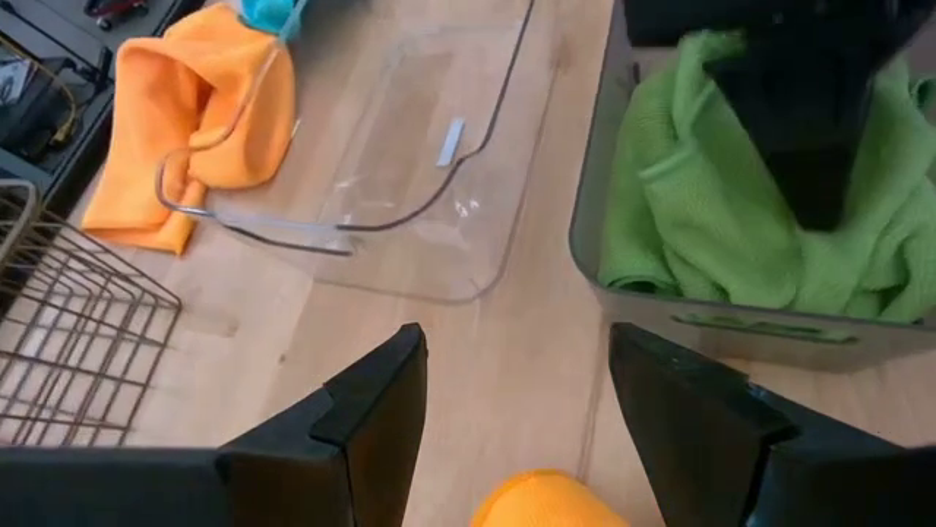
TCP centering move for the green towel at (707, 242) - right by 3.3 inches and up by 0.0 inches
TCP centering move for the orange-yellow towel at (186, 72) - left by 9.6 inches and up by 3.0 inches
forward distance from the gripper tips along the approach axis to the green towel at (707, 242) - 3.3 inches
